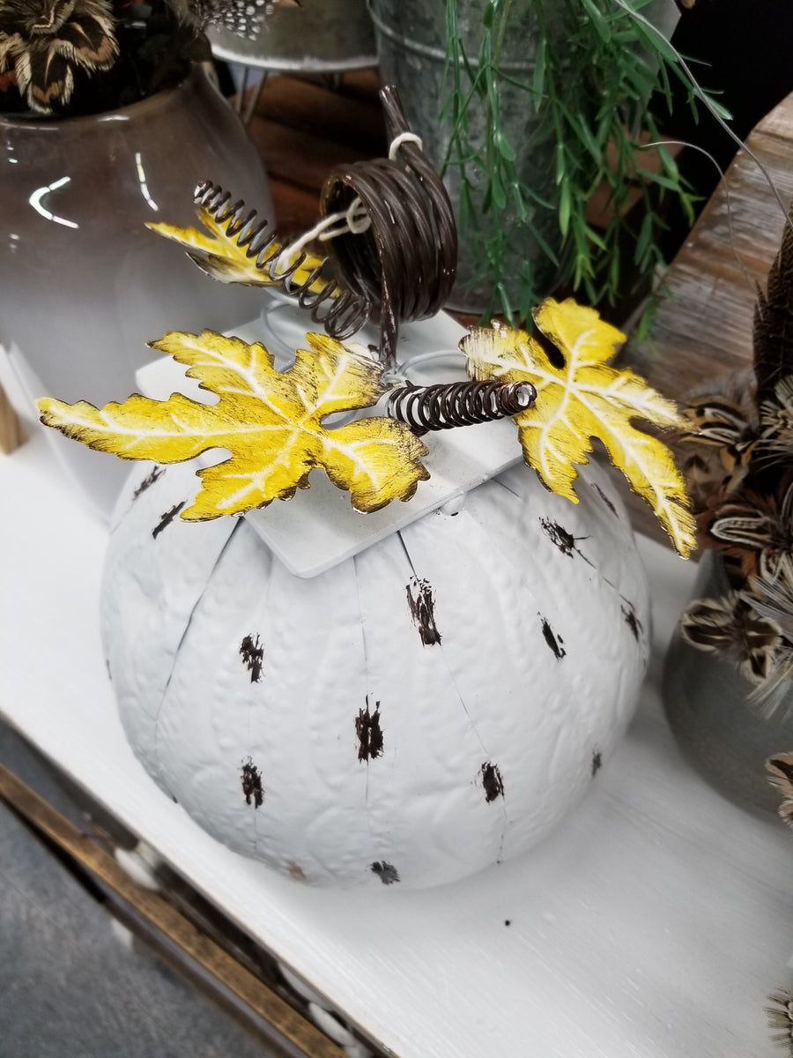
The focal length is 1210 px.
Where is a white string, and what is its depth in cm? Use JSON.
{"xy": [340, 218], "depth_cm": 44.8}
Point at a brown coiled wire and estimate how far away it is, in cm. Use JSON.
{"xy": [393, 234], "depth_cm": 41.3}
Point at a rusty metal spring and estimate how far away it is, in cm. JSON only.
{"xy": [268, 256], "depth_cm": 46.0}
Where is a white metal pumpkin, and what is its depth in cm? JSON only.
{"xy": [377, 677], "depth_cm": 41.9}
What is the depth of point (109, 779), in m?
0.561
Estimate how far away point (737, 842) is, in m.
0.536
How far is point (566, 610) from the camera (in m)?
0.446
